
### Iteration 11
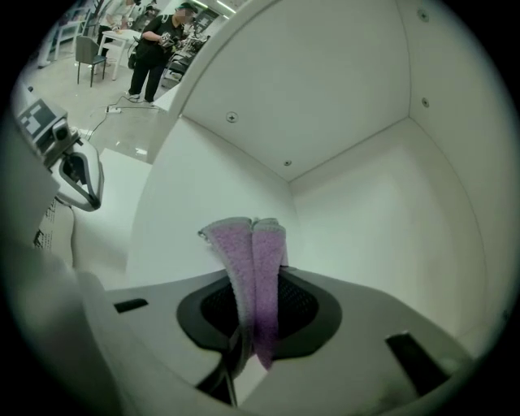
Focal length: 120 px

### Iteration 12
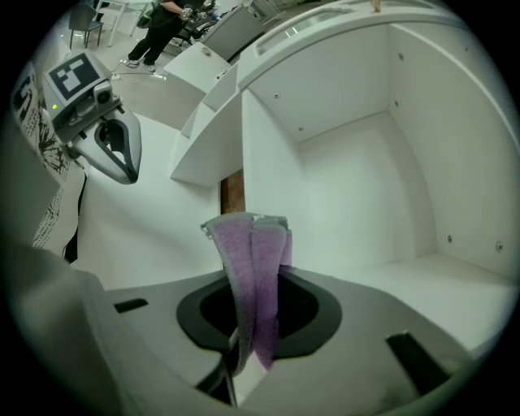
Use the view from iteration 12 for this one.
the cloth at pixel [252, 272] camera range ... 78 mm
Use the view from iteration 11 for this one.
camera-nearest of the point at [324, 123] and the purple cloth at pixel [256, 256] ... The purple cloth at pixel [256, 256]
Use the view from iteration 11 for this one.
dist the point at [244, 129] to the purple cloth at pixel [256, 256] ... 162 mm
